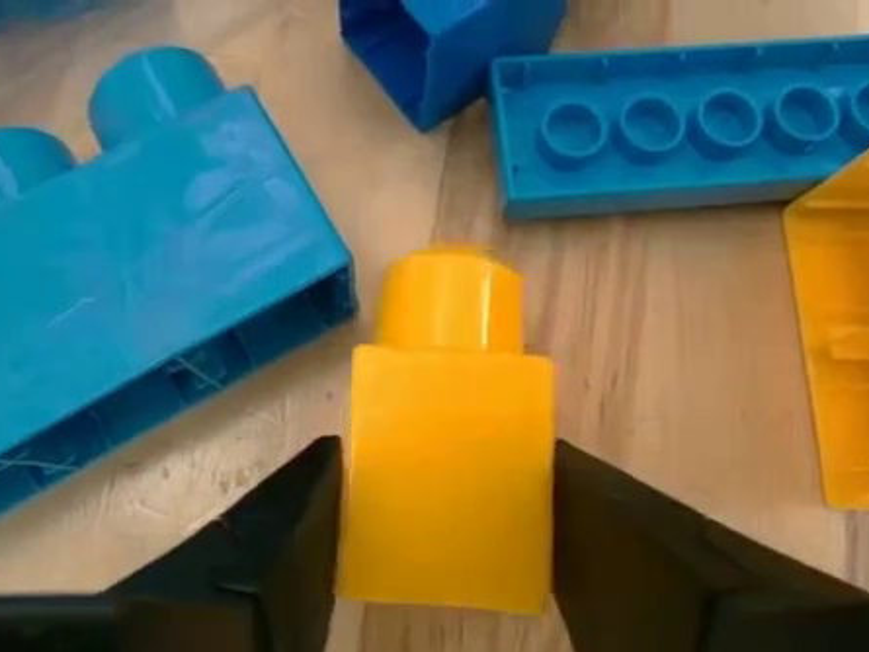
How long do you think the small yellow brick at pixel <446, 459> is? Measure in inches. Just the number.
2.2
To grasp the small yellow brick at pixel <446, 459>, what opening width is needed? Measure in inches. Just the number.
1.2
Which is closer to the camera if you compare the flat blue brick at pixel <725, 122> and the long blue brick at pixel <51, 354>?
long blue brick
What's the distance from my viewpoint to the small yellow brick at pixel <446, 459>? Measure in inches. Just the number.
3.8
